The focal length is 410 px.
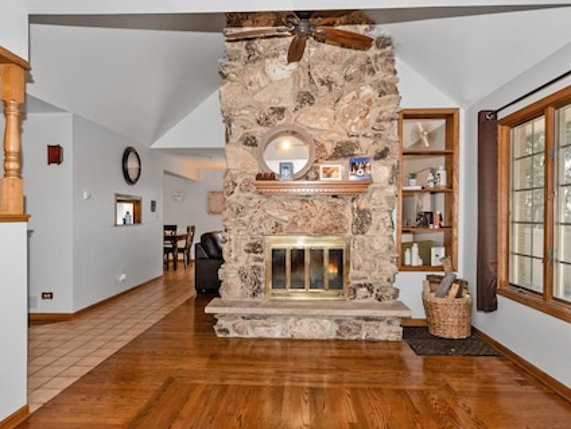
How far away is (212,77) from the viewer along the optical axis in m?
5.79

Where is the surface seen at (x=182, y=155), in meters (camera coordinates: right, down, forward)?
(-2.10, -1.19, 8.25)

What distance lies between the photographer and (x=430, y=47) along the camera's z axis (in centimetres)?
401

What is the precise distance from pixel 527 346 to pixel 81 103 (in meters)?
5.04

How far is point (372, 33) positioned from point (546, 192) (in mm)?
2293

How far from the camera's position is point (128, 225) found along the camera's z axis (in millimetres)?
6143

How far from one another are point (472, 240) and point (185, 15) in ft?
12.2

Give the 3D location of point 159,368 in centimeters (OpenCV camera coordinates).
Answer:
(-101, 124, 323)

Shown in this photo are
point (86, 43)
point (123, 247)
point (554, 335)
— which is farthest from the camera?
point (123, 247)

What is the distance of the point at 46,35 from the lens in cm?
355

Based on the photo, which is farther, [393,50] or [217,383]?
[393,50]

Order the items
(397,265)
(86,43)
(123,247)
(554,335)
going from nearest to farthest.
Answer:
1. (554,335)
2. (86,43)
3. (397,265)
4. (123,247)

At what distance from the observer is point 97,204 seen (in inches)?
207

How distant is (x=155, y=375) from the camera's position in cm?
309

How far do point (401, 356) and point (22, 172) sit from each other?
4.64 metres

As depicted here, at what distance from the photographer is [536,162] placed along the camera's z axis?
3501 mm

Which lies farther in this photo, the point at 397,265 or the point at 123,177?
the point at 123,177

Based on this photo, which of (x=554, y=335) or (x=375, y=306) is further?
(x=375, y=306)

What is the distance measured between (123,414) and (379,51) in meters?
3.96

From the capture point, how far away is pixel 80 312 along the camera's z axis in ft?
15.8

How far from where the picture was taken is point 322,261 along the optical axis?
13.9 feet

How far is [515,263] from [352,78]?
241 cm

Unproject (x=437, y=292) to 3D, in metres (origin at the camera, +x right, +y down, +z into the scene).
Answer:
(1.59, 0.81, 4.29)
